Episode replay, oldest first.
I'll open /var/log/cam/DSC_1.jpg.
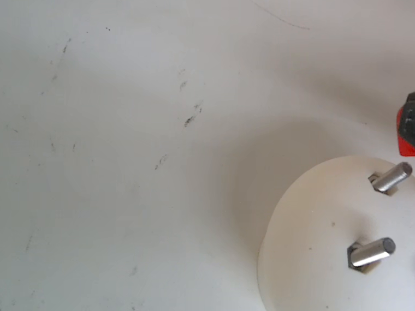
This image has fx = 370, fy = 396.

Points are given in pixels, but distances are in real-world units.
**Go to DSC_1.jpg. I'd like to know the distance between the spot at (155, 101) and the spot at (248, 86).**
around 3.0in

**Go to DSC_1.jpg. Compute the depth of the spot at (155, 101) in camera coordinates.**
around 11.9in

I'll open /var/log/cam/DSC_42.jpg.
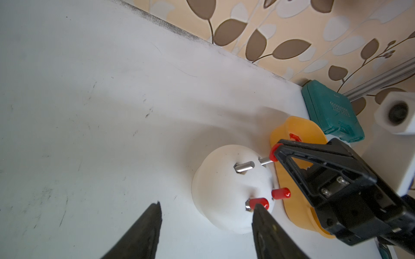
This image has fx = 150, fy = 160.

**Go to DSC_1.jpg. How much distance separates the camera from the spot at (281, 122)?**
around 12.4in

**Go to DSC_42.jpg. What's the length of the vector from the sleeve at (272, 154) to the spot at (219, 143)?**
around 5.6in

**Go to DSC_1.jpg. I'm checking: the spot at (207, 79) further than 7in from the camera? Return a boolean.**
true

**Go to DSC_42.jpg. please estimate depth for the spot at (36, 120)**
around 7.8in

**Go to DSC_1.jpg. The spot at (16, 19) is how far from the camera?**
around 12.2in

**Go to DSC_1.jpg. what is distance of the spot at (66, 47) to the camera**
around 12.1in

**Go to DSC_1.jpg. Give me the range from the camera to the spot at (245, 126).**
around 12.1in

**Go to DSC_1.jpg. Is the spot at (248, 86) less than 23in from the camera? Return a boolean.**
true

